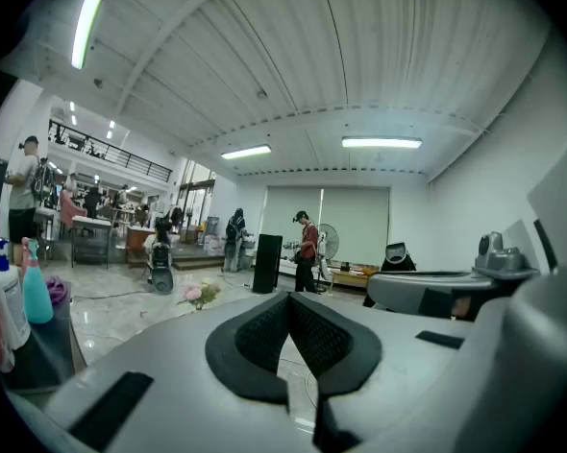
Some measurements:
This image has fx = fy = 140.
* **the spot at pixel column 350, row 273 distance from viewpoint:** 2.9 meters
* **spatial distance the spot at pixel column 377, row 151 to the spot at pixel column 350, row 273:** 2.6 meters
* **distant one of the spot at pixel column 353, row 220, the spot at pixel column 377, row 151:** the spot at pixel column 353, row 220
